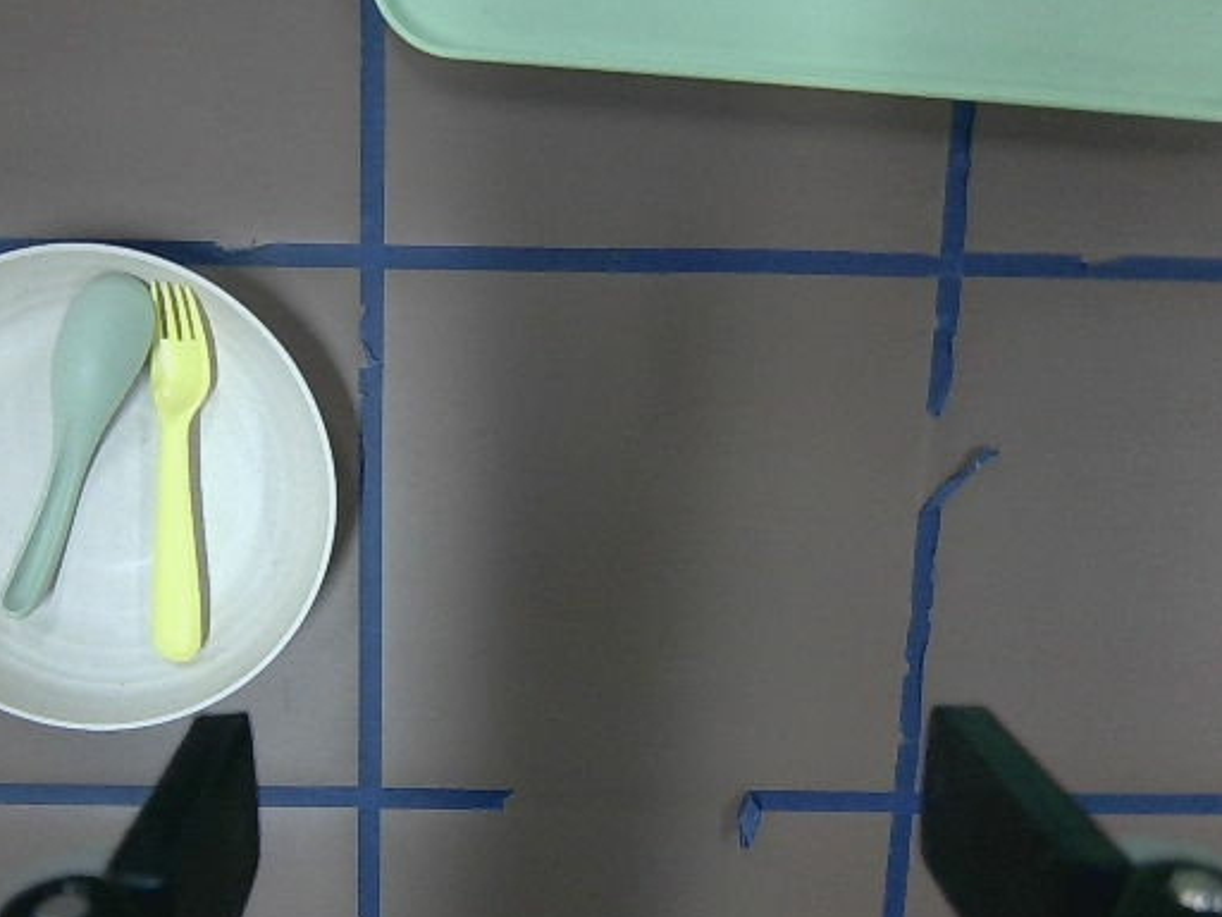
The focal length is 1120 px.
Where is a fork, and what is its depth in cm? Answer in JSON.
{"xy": [182, 352], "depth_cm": 45.1}
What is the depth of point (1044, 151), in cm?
45.2
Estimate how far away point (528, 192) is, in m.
0.454
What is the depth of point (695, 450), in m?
0.472
